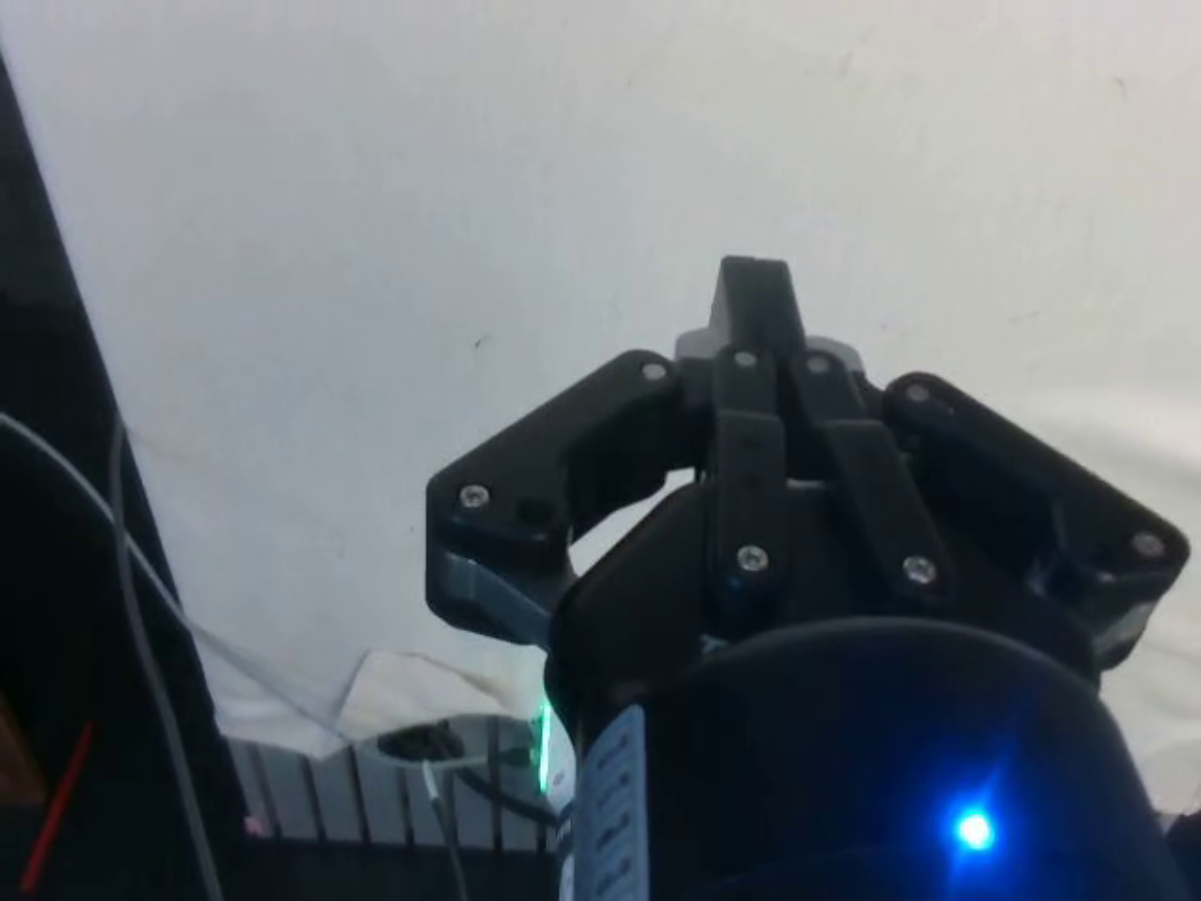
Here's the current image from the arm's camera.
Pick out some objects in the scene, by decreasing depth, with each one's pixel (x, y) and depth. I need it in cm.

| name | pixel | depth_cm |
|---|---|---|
| brown wooden board | [21, 779] | 109.3 |
| grey slatted panel | [518, 834] | 102.4 |
| grey slatted panel | [383, 806] | 100.3 |
| grey slatted panel | [473, 811] | 100.2 |
| grey slatted panel | [254, 794] | 100.0 |
| grey slatted panel | [336, 793] | 99.3 |
| grey slatted panel | [284, 772] | 97.5 |

